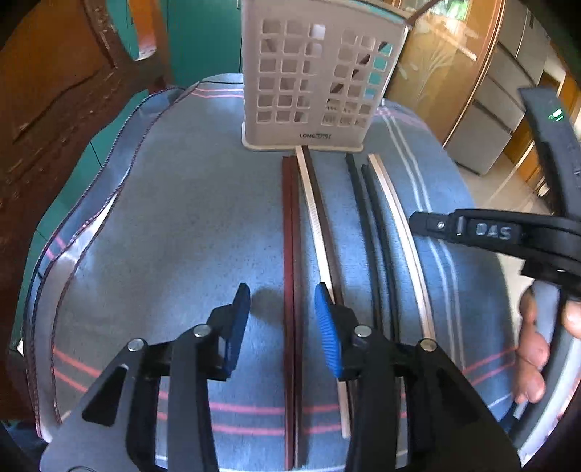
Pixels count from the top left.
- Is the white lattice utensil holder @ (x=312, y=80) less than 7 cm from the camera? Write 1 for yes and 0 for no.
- 0
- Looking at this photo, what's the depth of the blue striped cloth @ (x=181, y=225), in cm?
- Around 15.0 cm.
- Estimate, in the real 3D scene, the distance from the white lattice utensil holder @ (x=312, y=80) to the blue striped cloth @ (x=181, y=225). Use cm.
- About 15.8 cm.
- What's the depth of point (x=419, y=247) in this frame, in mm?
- Looks like 161 mm.
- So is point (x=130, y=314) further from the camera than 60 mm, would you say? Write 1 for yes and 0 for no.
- 1
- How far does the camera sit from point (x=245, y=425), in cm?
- Point (x=245, y=425) sits about 8.7 cm away.
